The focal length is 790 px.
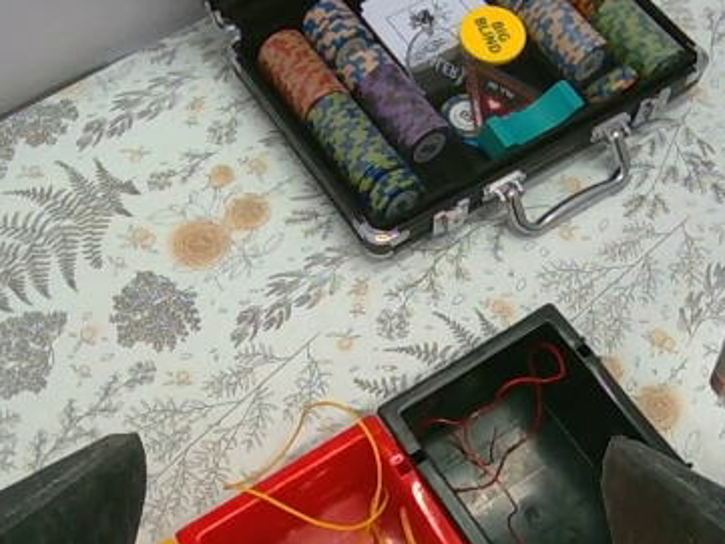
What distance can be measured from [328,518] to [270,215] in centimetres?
22.2

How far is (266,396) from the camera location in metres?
0.50

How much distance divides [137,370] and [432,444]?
19.7cm

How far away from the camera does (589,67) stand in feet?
1.95

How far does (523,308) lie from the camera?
0.53 m

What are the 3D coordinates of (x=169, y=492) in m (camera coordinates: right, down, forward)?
(-0.118, 0.135, 0.472)

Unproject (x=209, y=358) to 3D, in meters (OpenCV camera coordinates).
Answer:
(-0.100, 0.057, 0.515)

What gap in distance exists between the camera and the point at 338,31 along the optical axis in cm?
59.4

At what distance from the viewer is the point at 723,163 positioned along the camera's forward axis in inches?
23.33

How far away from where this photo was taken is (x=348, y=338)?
522mm

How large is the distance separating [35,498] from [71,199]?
0.51m

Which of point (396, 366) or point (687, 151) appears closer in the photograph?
point (396, 366)

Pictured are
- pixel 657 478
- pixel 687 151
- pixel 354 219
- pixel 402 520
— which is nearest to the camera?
pixel 657 478

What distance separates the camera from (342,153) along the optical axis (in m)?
0.55

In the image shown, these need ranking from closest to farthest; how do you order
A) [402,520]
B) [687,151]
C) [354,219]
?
[402,520] → [354,219] → [687,151]

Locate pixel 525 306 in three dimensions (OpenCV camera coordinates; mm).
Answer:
(111, 24, 534)

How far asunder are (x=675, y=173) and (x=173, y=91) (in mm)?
384

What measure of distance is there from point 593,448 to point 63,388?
33.7 cm

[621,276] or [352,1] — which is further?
[352,1]

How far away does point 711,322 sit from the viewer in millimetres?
528

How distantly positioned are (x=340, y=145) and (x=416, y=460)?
0.23 meters

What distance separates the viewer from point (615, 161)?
0.59 metres

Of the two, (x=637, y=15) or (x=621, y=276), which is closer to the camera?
(x=621, y=276)
